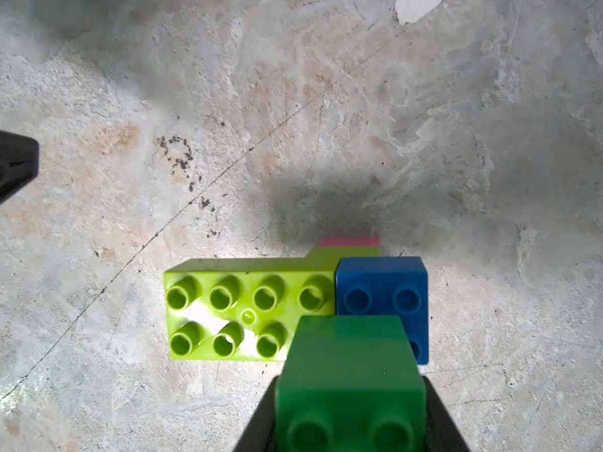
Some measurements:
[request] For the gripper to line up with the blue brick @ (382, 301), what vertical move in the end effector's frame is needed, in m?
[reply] 0.006 up
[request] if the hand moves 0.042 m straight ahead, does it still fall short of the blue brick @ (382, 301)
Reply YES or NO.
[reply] NO.
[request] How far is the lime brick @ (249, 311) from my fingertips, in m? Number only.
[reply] 0.049
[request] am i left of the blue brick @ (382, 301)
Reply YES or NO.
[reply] YES.
